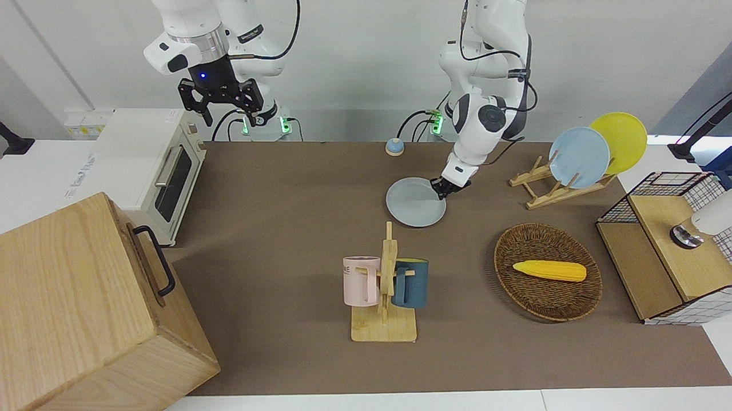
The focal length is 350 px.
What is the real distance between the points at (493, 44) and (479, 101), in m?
0.153
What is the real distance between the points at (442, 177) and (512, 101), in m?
0.267
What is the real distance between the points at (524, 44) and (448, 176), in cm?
36.2
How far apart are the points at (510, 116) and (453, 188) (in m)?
0.260
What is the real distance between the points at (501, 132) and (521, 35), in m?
0.242
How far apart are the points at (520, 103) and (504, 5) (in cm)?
22.8
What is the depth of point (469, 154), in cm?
87.1
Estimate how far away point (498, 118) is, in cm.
80.4
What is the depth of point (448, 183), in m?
1.012
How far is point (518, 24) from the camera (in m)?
0.822
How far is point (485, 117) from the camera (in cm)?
80.0
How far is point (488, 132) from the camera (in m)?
0.803
